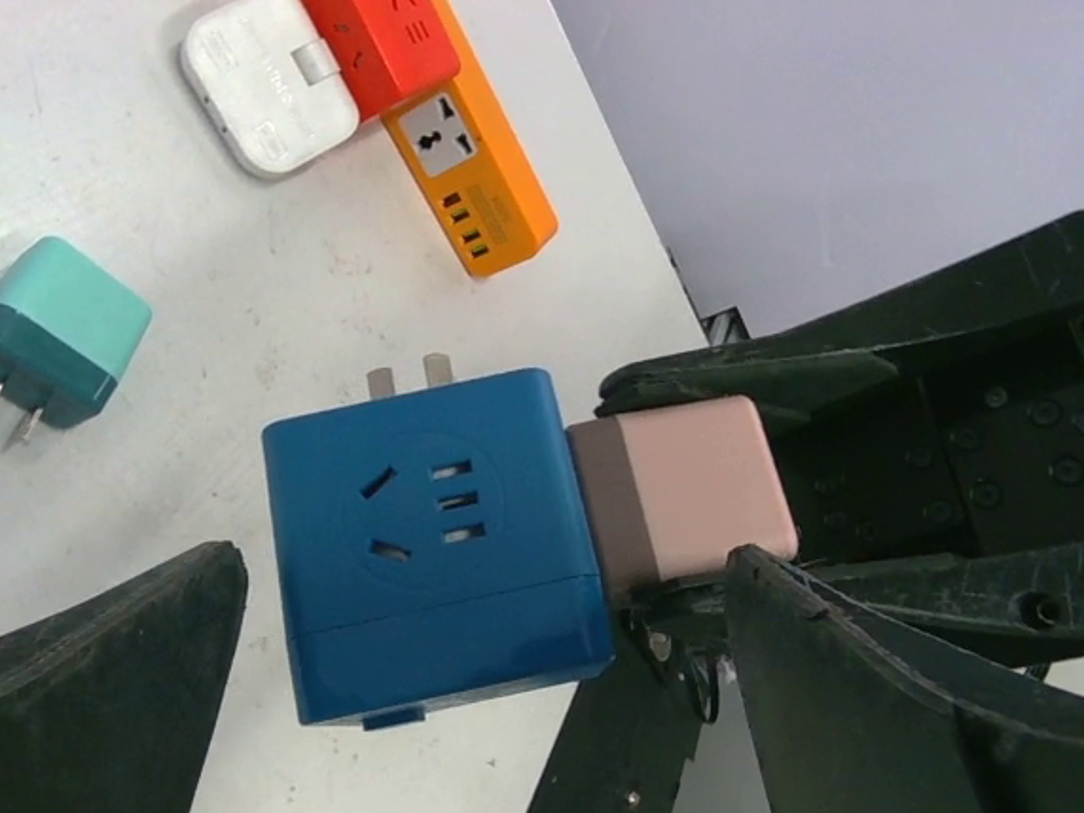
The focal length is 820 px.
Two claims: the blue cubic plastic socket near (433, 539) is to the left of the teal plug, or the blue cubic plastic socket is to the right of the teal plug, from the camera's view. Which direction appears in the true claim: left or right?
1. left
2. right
2
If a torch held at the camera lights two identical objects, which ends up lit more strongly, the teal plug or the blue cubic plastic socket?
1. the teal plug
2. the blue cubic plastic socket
2
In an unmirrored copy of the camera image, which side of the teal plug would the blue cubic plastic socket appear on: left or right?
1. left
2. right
2
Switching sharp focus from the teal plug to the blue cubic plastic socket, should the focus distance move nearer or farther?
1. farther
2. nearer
2
